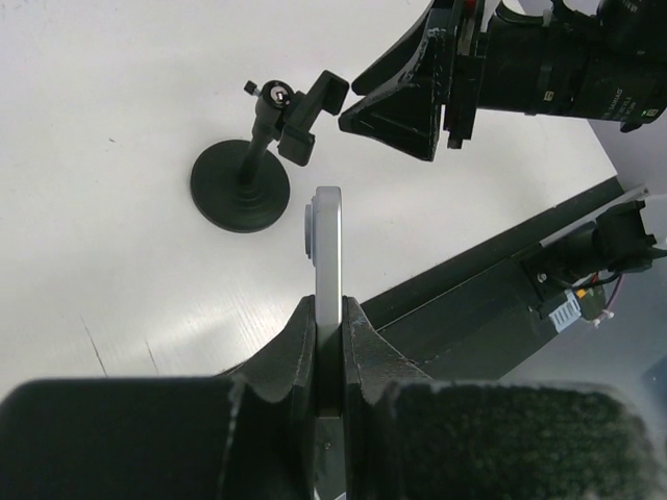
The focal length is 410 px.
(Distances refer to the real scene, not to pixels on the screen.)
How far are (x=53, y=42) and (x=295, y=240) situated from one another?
335mm

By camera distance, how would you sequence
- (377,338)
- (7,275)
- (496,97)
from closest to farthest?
(377,338) < (496,97) < (7,275)

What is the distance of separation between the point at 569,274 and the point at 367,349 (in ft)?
2.042

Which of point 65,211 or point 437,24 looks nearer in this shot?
point 437,24

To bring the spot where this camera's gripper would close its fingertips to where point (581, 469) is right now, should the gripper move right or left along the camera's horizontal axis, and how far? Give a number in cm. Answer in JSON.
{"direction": "right", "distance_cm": 2.0}

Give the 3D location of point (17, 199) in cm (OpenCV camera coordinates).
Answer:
(-30.1, -5.4, 38.1)

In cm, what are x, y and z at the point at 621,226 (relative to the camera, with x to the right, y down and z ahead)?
(37.1, -3.9, 52.5)

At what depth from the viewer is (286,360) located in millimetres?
86

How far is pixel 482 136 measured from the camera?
2.136ft

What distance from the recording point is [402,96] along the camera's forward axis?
0.273m

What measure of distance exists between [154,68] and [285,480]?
52.2 centimetres

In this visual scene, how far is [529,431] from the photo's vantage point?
0.031 meters

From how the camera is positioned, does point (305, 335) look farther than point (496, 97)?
No

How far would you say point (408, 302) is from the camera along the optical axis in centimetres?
51.4

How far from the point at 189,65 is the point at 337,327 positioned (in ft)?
1.586

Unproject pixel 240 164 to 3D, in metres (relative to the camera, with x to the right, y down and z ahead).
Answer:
(-0.109, -0.105, 0.463)

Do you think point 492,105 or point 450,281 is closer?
point 492,105

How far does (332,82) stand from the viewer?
318 mm

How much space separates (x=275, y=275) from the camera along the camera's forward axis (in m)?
0.457

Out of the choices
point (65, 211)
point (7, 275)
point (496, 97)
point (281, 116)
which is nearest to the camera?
point (496, 97)

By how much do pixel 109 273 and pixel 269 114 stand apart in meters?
0.224

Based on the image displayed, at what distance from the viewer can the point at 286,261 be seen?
466 mm

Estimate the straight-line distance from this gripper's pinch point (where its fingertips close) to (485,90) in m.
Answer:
0.186

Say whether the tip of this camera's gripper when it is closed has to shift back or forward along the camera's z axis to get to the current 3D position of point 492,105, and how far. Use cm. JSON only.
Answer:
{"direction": "forward", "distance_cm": 11.1}

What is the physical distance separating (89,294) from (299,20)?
1.495ft

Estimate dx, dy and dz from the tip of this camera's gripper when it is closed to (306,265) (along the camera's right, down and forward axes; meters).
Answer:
(-0.032, -0.007, 0.325)

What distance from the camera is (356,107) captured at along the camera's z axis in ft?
0.984
